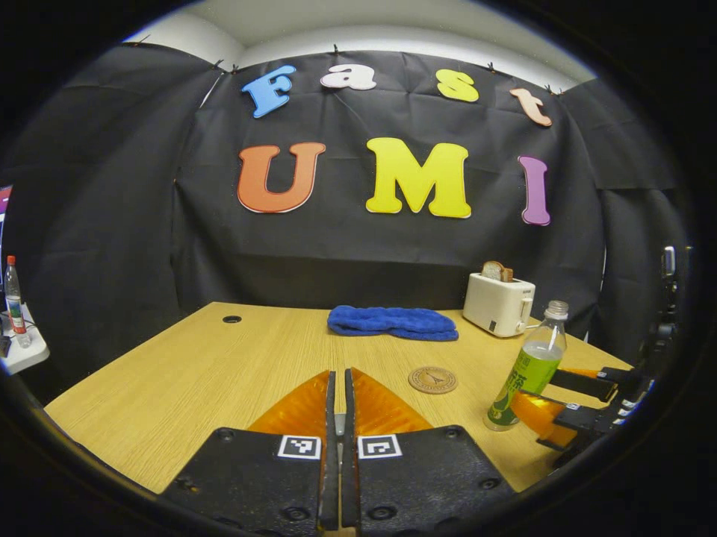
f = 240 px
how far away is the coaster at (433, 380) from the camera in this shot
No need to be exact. 35 cm
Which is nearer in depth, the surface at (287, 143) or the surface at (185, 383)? the surface at (185, 383)
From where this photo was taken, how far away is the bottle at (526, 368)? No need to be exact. 18 cm
